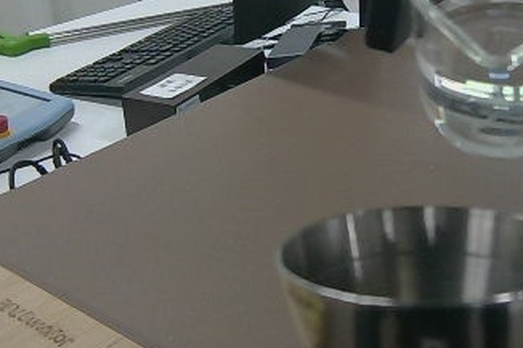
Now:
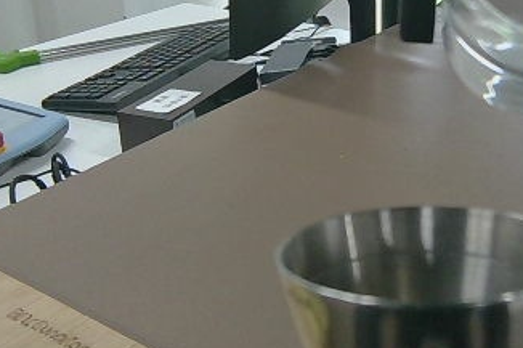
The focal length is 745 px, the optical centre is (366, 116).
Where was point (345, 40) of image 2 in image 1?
[355, 25]
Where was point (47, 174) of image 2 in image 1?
[48, 159]
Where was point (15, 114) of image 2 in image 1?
[22, 98]
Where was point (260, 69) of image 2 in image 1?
[268, 53]
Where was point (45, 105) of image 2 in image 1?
[53, 88]
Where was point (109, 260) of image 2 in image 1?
[103, 249]
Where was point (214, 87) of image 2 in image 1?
[219, 72]
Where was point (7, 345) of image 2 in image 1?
out of view
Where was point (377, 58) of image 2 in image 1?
hidden
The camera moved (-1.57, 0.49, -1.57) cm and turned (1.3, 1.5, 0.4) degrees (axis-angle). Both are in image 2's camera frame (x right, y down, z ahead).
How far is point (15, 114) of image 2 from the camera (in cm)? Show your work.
Same point in image 1: (22, 98)
Lens distortion: small
Corrected for the turn = (22, 98) rotated by (-1.3, -1.5, -0.4) degrees = (-2, 117)
Shift in x = -2 - 15 = -17 px
Pixels from centre = -2 - 366 = -368 px
Depth = (focal length · move right - pixels from centre · move ahead) / shift = (745 · (-1.57) - (-368) · (-1.57)) / (-17) = (-1169.65 - 577.76) / (-17) = -1747.41 / (-17) = 102.8 cm
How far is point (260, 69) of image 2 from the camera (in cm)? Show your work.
Same point in image 1: (268, 53)
Lens distortion: small
Corrected for the turn = (268, 53) rotated by (-1.3, -1.5, -0.4) degrees = (248, 71)
Shift in x = 248 - 260 = -12 px
Pixels from centre = 248 - 366 = -118 px
Depth = (focal length · move right - pixels from centre · move ahead) / shift = (745 · (-1.57) - (-118) · (-1.57)) / (-12) = (-1169.65 - 185.26) / (-12) = -1354.91 / (-12) = 112.9 cm
